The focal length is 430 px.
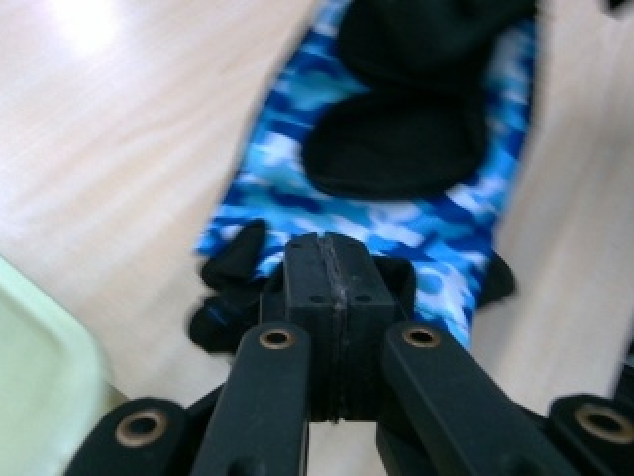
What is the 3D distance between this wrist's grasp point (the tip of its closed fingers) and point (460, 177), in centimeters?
5.0

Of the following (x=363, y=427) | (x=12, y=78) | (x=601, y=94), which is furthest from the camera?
(x=12, y=78)

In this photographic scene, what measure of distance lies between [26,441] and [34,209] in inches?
4.61

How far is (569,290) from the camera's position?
0.598 feet

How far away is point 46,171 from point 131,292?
4.03 inches

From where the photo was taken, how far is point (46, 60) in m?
0.295

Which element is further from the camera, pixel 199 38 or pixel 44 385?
pixel 199 38

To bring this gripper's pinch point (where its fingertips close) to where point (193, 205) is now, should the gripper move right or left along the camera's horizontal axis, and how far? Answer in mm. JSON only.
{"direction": "left", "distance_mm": 64}

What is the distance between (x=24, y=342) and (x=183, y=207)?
0.090m

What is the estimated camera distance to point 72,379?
16.0 cm

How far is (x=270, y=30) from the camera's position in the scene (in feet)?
1.020

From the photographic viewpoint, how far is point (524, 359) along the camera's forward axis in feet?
0.542

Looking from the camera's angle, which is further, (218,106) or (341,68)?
(218,106)

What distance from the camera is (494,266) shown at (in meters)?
0.168

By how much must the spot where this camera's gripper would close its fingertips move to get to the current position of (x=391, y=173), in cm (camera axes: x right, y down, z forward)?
(2.1, -2.7, 1.9)

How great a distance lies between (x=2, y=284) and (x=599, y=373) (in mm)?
247

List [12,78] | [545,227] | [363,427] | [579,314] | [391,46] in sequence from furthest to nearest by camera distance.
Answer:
[12,78], [545,227], [579,314], [363,427], [391,46]

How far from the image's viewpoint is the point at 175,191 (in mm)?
218

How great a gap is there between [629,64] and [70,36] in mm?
381

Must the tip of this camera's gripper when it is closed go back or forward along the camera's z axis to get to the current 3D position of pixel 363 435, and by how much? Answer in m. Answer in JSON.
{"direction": "forward", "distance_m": 0.036}

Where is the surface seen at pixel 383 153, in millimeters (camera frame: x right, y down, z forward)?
(20, -26, 134)

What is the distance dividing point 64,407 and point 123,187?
112 millimetres

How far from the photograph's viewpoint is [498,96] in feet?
0.414

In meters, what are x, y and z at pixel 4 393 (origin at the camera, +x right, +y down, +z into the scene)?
(-0.121, 0.060, 0.157)

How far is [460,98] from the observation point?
0.128 m

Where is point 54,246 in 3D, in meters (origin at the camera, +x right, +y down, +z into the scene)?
(-0.126, 0.004, 0.198)

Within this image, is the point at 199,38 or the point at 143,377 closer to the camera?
the point at 143,377
